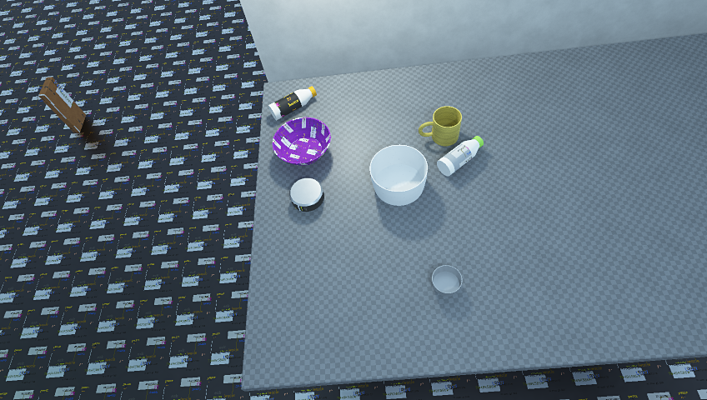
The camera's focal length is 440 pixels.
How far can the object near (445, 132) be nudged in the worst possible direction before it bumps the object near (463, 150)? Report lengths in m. 0.025
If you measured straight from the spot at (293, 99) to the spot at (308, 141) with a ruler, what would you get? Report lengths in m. 0.137
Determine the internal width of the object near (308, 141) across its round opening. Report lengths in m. 0.151
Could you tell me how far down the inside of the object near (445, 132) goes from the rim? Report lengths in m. 0.068
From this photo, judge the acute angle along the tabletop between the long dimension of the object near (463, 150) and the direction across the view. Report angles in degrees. 39
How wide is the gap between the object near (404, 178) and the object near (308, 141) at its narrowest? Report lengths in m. 0.131
